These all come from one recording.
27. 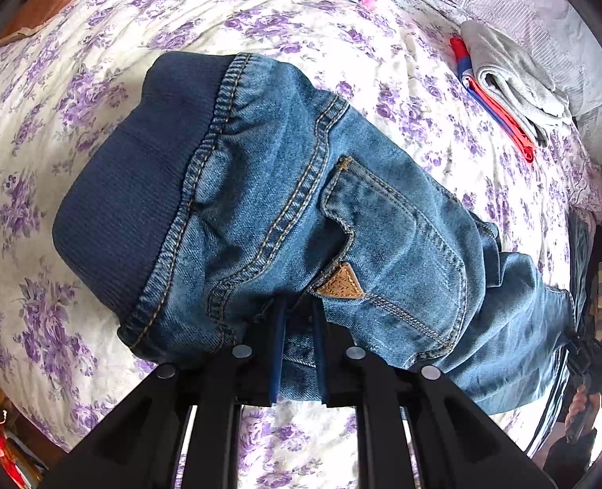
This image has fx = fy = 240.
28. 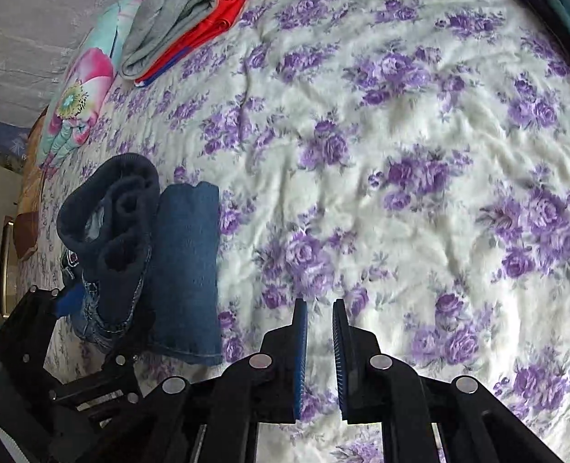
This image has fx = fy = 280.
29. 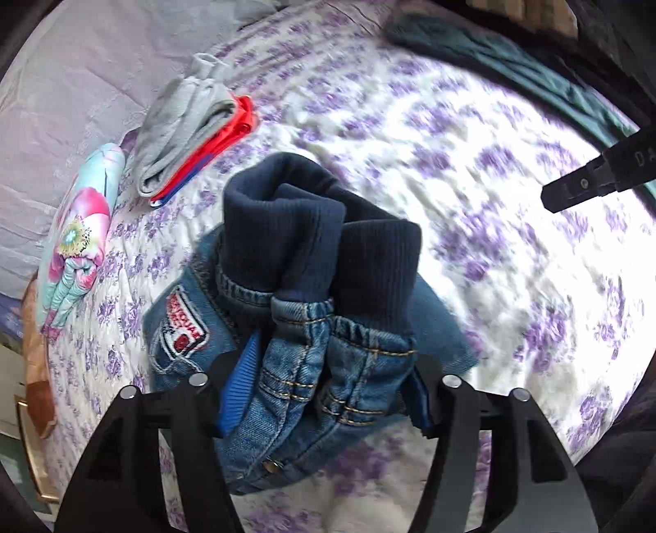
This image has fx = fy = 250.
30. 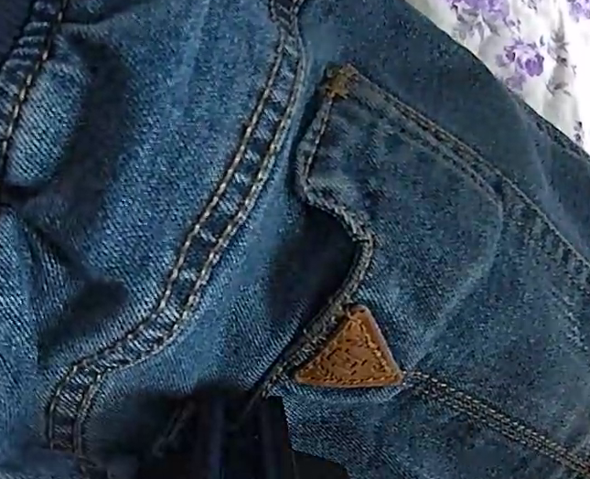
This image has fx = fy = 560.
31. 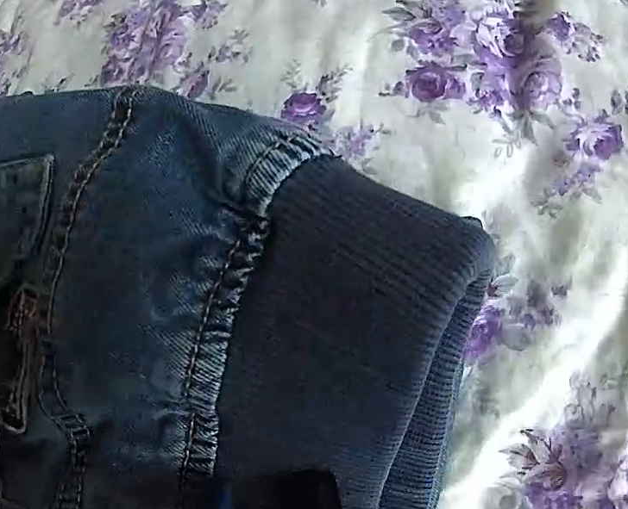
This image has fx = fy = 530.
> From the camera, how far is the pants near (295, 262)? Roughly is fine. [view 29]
9 cm
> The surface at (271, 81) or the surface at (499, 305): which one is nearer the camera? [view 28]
The surface at (499, 305)
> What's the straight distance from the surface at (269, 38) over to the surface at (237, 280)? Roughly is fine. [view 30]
4 cm
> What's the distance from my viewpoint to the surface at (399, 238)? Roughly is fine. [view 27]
11 cm
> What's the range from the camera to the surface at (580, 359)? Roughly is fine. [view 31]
14 cm
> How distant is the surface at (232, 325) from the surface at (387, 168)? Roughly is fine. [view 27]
11 cm
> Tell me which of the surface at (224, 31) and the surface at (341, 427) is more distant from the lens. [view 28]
The surface at (224, 31)
